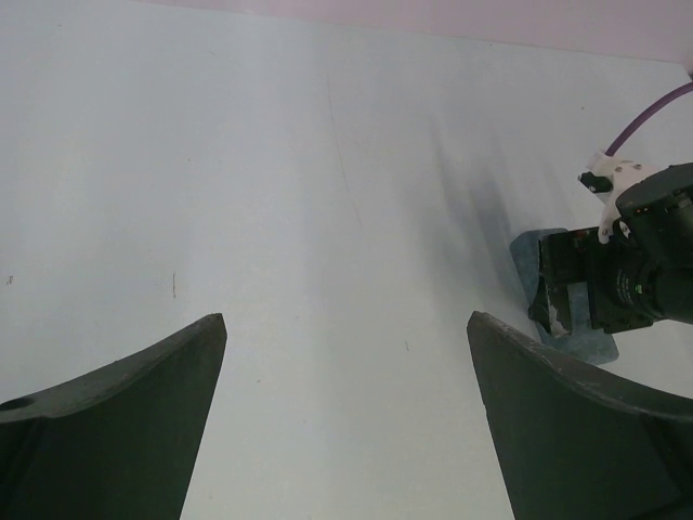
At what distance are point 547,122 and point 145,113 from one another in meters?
0.54

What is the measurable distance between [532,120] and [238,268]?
0.47 metres

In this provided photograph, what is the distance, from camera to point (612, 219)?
1.158 ft

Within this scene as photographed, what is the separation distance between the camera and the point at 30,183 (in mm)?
406

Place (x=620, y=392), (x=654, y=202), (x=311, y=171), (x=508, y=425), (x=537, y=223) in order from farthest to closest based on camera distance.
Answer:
1. (x=537, y=223)
2. (x=311, y=171)
3. (x=654, y=202)
4. (x=508, y=425)
5. (x=620, y=392)

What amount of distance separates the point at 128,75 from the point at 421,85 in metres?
0.37

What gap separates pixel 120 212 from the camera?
0.42 metres

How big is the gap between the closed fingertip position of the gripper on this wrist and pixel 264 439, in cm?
26.9

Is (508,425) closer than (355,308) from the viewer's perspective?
Yes

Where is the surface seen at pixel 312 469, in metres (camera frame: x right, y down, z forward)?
(-0.032, 0.180, 0.369)

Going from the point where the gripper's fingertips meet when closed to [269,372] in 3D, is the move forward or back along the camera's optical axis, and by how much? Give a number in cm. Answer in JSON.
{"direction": "forward", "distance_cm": 24.2}

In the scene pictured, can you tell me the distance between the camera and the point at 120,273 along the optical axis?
0.39 meters

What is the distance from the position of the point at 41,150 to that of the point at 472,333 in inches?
18.53

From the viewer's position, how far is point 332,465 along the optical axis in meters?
0.37

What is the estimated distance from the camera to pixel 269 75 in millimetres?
524

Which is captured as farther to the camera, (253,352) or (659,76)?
(659,76)

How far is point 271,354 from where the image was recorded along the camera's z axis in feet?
1.31

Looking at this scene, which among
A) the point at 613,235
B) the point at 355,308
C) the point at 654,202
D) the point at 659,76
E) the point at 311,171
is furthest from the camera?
the point at 659,76

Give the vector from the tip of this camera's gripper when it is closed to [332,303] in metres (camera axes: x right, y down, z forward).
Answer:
(-0.015, 0.022, 0.283)

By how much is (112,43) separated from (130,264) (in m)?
0.28

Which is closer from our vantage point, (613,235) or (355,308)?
(613,235)

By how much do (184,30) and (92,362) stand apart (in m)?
0.41

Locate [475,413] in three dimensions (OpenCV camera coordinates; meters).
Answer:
(0.127, 0.148, 0.420)

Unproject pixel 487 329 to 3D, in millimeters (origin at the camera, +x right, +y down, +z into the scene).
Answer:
(43, 20, 130)

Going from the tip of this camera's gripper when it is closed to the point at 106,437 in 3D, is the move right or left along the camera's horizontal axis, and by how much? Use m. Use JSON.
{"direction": "left", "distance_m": 0.043}

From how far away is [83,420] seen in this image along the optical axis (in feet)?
0.23

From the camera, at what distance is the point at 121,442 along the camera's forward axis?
0.08 meters
